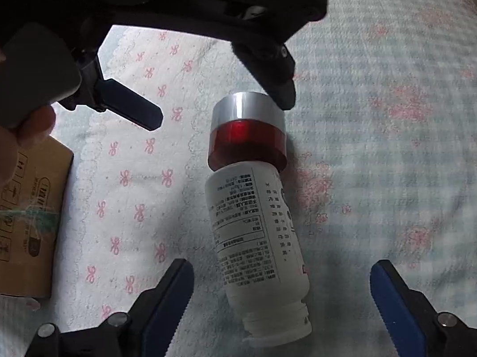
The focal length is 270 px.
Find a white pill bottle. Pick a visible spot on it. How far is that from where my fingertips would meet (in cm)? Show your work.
Where the fingertips would meet: at (282, 268), depth ≈ 12.9 cm
White pill bottle: at (263, 268), depth ≈ 13.6 cm
Ahead = object depth - fingertip depth = 13.6 - 12.9 = 0.7 cm
Right of the fingertips ≈ -1.0 cm
Down from the fingertips ≈ 0.2 cm
Straight-line distance = √(ahead² + right² + down²) = √(0.7² + (-1.0)² + 0.2²) = 1.2 cm
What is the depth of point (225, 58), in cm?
24.1
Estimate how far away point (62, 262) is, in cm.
20.1
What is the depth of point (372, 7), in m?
0.24
